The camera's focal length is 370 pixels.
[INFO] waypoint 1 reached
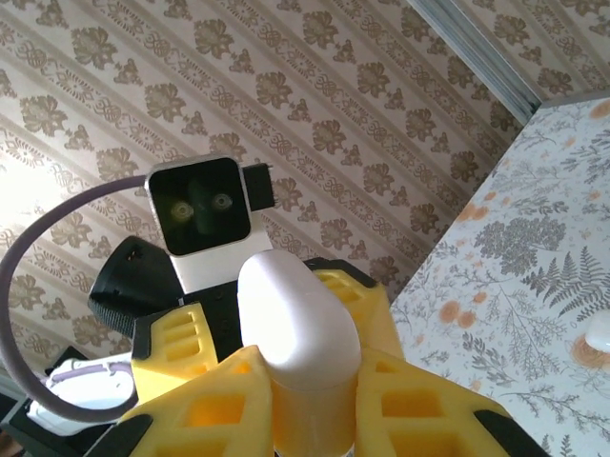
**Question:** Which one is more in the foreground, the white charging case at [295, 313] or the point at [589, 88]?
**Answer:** The white charging case at [295, 313]

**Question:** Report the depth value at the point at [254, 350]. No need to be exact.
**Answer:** 9 cm

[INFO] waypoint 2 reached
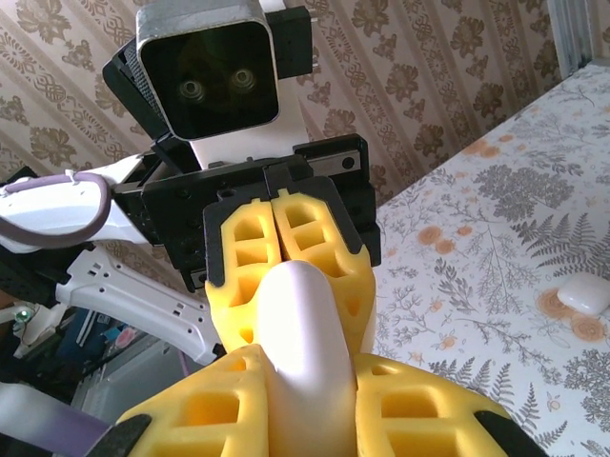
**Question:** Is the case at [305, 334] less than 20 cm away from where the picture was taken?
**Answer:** Yes

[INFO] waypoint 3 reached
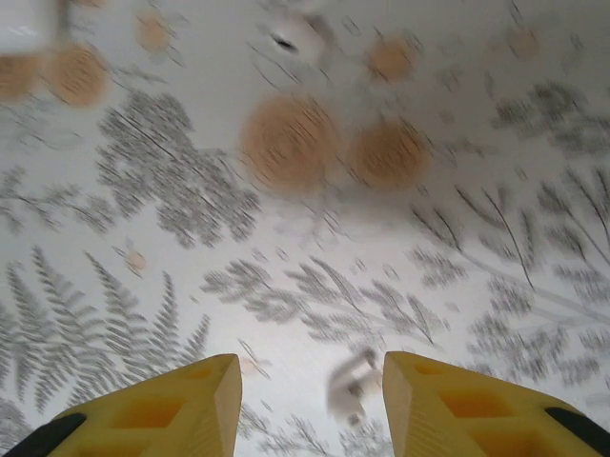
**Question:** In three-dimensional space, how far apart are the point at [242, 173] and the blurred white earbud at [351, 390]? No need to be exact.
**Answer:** 11 cm

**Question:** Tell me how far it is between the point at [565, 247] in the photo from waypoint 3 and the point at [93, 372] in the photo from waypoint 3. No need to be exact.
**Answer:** 23 cm

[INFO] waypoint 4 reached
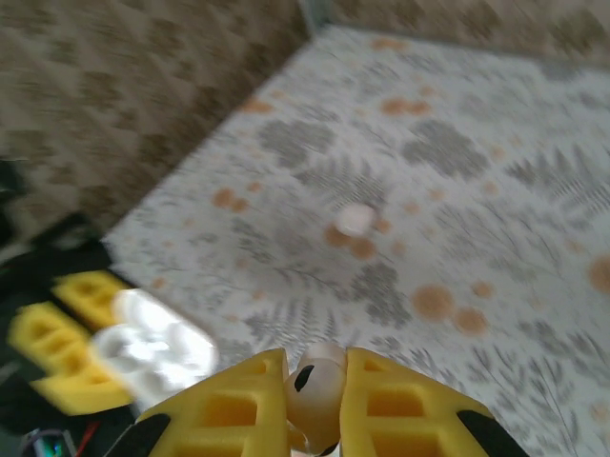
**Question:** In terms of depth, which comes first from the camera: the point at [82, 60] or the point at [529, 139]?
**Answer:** The point at [529, 139]

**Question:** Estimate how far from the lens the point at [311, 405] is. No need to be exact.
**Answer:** 7 cm

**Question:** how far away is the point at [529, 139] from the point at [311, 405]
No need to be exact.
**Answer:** 51 cm

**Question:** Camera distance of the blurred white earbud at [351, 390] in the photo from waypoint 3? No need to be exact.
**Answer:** 17 cm

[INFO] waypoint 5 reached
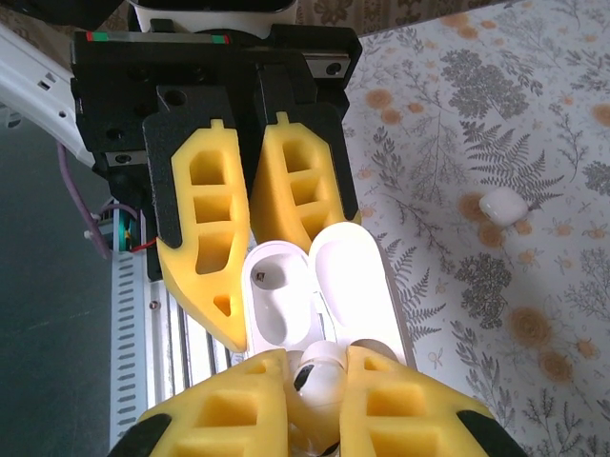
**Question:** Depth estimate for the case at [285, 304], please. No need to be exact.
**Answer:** 11 cm

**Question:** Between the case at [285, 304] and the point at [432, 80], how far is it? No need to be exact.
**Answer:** 55 cm

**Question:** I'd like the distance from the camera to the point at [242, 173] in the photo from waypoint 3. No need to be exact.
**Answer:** 16 cm

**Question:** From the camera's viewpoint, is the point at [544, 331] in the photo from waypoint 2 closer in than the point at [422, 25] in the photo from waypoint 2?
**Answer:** Yes

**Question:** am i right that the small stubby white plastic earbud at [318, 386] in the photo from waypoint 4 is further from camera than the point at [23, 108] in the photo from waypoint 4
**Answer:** No

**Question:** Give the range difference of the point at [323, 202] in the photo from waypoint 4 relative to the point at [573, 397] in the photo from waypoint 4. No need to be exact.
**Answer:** 21 cm

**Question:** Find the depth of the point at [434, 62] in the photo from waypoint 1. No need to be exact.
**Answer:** 74 cm

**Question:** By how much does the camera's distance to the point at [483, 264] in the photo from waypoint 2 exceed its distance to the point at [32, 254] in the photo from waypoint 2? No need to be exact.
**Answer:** 12 cm

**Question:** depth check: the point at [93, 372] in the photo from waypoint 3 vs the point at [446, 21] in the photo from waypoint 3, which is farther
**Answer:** The point at [93, 372] in the photo from waypoint 3

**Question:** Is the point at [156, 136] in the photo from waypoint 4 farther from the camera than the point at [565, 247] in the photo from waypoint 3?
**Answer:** Yes

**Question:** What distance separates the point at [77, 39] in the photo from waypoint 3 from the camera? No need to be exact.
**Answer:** 17 cm

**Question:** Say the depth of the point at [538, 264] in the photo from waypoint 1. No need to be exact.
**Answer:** 51 cm

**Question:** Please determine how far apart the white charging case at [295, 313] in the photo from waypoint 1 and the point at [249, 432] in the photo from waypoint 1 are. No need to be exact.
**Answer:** 3 cm

